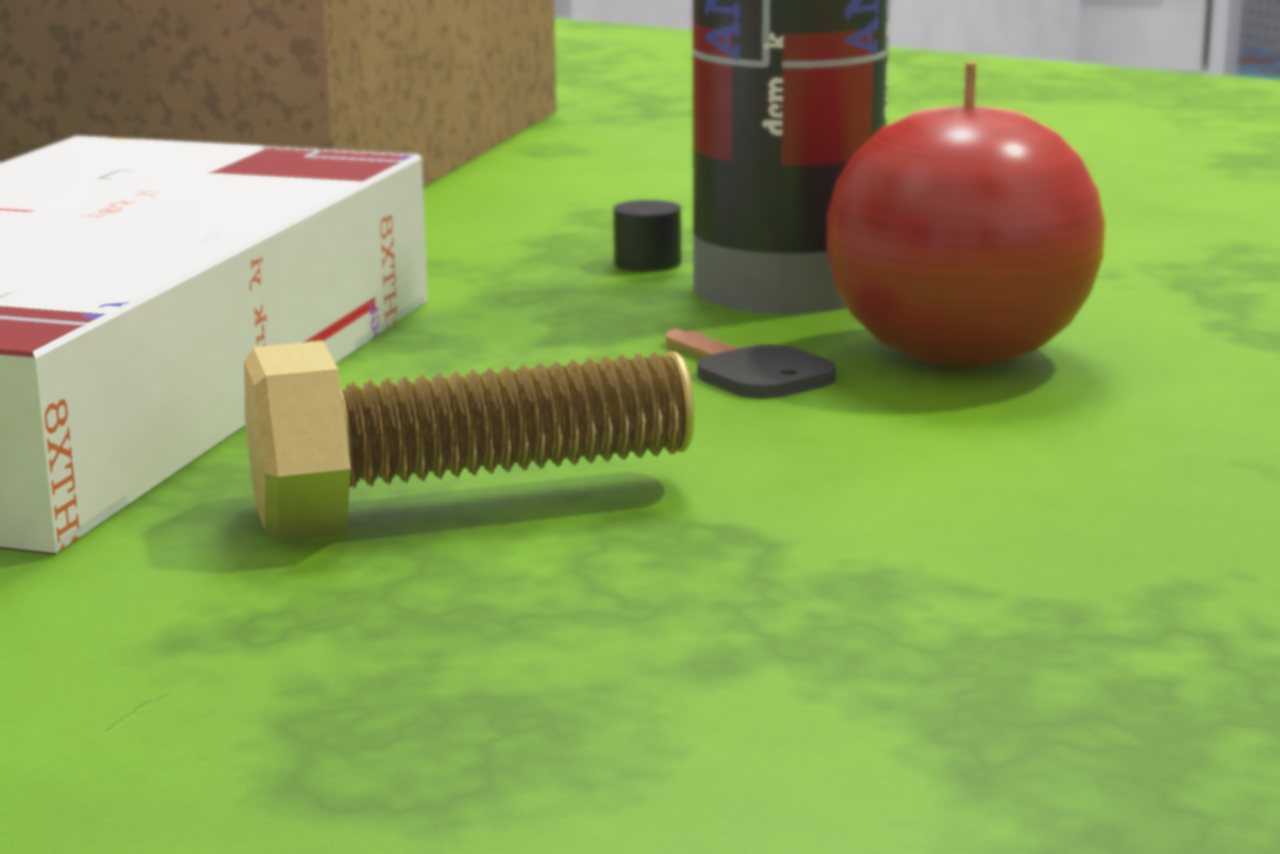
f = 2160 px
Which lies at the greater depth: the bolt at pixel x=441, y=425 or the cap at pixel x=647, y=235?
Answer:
the cap
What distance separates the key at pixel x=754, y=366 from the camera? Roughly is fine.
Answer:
approx. 47 cm
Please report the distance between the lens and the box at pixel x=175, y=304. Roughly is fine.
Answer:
approx. 41 cm
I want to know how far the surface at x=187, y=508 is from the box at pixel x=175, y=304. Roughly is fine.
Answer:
approx. 4 cm
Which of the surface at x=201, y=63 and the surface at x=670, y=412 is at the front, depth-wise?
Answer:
the surface at x=670, y=412
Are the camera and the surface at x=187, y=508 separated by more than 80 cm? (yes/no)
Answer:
no
